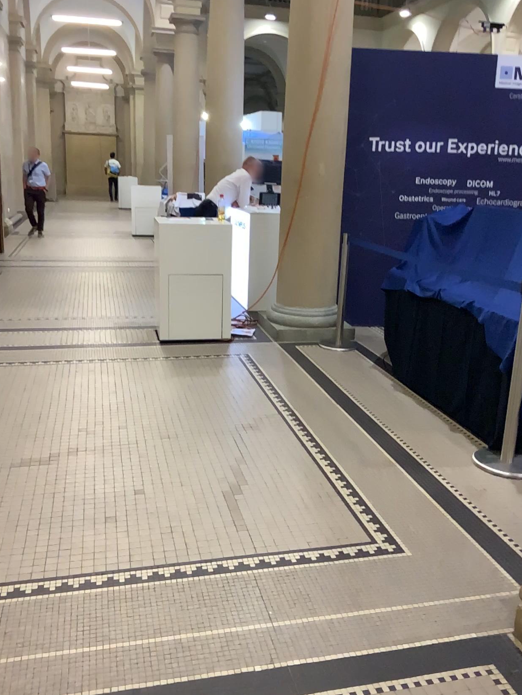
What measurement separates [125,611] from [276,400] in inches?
83.5

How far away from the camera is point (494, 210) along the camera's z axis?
420cm

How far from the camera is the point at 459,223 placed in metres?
4.42

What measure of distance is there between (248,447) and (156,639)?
1495 mm

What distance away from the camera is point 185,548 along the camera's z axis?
8.56 feet

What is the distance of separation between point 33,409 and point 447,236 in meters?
2.87

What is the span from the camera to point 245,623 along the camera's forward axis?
7.20 feet

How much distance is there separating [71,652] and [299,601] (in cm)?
75

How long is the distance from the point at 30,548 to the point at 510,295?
2.64 m

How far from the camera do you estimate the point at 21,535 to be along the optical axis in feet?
8.75

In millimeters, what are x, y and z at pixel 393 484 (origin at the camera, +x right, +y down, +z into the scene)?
(620, 644, 3156)

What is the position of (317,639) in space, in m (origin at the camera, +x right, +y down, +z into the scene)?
(0.18, 0.91, 2.13)

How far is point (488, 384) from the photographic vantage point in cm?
369

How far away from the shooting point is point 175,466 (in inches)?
130

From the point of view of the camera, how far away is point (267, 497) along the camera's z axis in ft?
9.90

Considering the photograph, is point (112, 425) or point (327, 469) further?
point (112, 425)

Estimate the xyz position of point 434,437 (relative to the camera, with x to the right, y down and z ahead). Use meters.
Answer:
(0.96, 0.50, 3.72)

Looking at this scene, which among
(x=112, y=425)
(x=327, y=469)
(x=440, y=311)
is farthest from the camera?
(x=440, y=311)

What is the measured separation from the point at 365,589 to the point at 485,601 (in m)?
0.41

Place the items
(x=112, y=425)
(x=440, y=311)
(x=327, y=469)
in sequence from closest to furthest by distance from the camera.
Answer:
1. (x=327, y=469)
2. (x=112, y=425)
3. (x=440, y=311)

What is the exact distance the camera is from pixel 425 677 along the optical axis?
1993 millimetres

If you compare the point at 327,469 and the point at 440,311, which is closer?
the point at 327,469

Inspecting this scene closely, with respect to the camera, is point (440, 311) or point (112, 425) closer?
point (112, 425)
